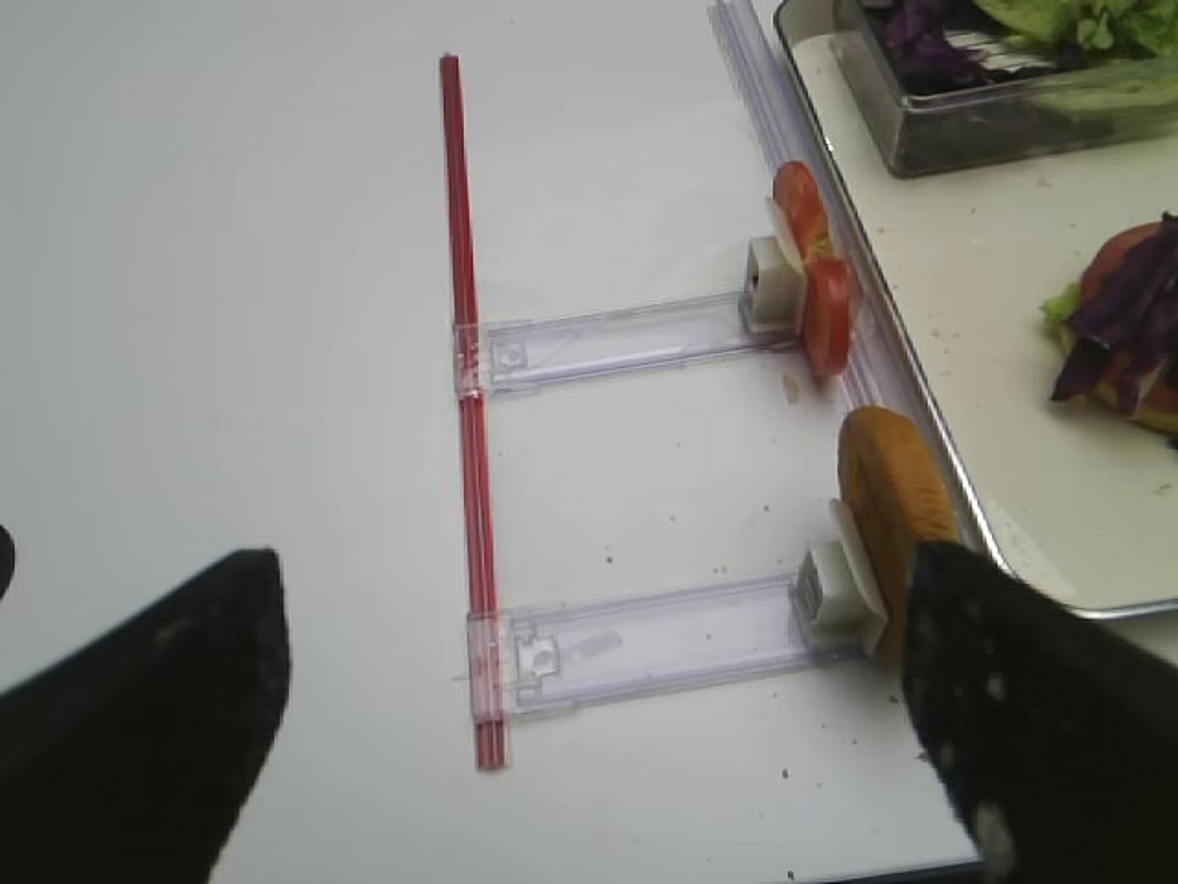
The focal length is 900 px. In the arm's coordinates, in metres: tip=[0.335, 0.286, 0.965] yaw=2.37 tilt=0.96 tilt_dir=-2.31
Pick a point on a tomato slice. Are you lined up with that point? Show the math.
Tomato slice: pixel (832, 280)
Going straight down, the gripper lands at: (624, 837)
Error right in the picture ~ 0.087 m
Error up in the picture ~ 0.183 m
Picture right, in the arm's axes = (cos(yaw), sin(yaw)) = (cos(2.37), sin(2.37)) = (-0.717, 0.697)
Picture up, in the arm's axes = (-sin(yaw), cos(yaw)) = (-0.697, -0.717)
Move = error right * picture right + error up * picture up = 0.087 * (-0.717, 0.697) + 0.183 * (-0.697, -0.717) = (-0.190, -0.071) m
Goal = tip + move = (0.335, 0.286) + (-0.190, -0.071) = (0.145, 0.215) m
Length of the move = sqrt((-0.190)**2 + (-0.071)**2) = 0.203 m
Lined up (within 0.02 m)? 0.203 >= 0.02, so no
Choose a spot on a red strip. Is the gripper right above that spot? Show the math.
Red strip: pixel (472, 409)
Going straight down, the gripper lands at: (624, 837)
Error right in the picture ~ -0.061 m
Error up in the picture ~ 0.171 m
Picture right, in the arm's axes = (cos(yaw), sin(yaw)) = (cos(2.37), sin(2.37)) = (-0.717, 0.697)
Picture up, in the arm's axes = (-sin(yaw), cos(yaw)) = (-0.697, -0.717)
Move = error right * picture right + error up * picture up = -0.061 * (-0.717, 0.697) + 0.171 * (-0.697, -0.717) = (-0.075, -0.165) m
Goal = tip + move = (0.335, 0.286) + (-0.075, -0.165) = (0.260, 0.121) m
Length of the move = sqrt((-0.075)**2 + (-0.165)**2) = 0.181 m
Lined up (within 0.02 m)? 0.181 >= 0.02, so no
